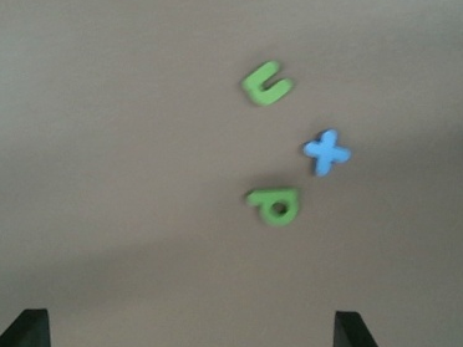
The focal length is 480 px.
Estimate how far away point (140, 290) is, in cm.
34.0
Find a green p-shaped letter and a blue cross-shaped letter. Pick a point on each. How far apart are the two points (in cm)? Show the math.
Green p-shaped letter: at (276, 203), depth: about 33.0 cm
Blue cross-shaped letter: at (324, 149), depth: about 31.8 cm
Difference in the image plane: about 4.7 cm
Depth difference = 33.0 - 31.8 = 1.2 cm
Total distance = sqrt(difference in the image plane^2 + depth difference^2) = sqrt(4.7^2 + 1.2^2) = 4.9 cm
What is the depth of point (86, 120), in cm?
31.5
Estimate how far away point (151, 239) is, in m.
0.333
